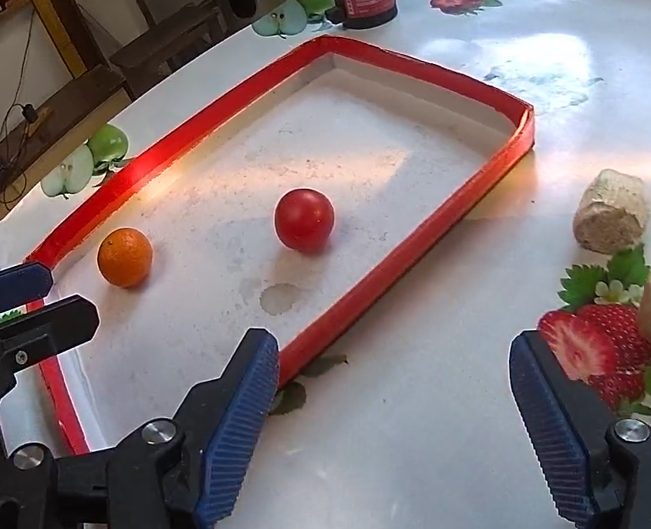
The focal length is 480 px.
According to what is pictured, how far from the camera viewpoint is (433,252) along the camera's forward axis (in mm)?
236

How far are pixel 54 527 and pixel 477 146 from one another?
27.3cm

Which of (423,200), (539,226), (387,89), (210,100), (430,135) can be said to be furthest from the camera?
(210,100)

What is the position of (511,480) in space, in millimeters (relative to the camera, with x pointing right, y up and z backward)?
(68, -86, -161)

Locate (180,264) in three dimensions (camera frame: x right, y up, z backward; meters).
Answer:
(-0.089, -0.002, -0.282)

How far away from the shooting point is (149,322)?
263 mm

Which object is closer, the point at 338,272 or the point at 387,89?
the point at 338,272

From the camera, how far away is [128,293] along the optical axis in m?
0.282

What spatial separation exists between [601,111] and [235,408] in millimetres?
284

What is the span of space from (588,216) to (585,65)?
17.5 centimetres

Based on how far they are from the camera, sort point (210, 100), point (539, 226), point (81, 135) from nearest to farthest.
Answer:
point (539, 226), point (210, 100), point (81, 135)

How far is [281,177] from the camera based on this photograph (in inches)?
11.91

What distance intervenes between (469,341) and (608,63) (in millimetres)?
245

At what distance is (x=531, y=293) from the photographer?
20.5 cm

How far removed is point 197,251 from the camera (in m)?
0.286

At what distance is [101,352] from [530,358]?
24.5cm

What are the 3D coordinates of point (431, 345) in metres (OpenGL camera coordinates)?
(0.047, -0.037, -0.207)

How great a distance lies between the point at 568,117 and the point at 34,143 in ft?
6.236

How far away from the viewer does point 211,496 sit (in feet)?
0.246

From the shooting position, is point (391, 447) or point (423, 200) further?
point (423, 200)

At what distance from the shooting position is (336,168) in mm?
292

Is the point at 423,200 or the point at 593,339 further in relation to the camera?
the point at 423,200

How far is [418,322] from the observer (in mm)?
216
